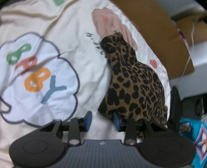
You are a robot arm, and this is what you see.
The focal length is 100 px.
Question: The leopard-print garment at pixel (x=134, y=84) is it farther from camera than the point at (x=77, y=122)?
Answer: Yes.

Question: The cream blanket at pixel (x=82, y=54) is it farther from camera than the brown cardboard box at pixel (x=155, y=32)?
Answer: No.

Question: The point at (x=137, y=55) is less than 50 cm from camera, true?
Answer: Yes.

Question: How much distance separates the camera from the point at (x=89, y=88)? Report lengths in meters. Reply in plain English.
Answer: Relative to the camera, the point at (x=89, y=88) sits at a depth of 0.166 m.

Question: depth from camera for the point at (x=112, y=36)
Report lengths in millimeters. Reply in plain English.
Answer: Looking through the camera, the point at (x=112, y=36) is about 206 mm away.

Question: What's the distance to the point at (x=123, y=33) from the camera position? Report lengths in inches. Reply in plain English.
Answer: The camera is separated from the point at (x=123, y=33) by 10.9 in.

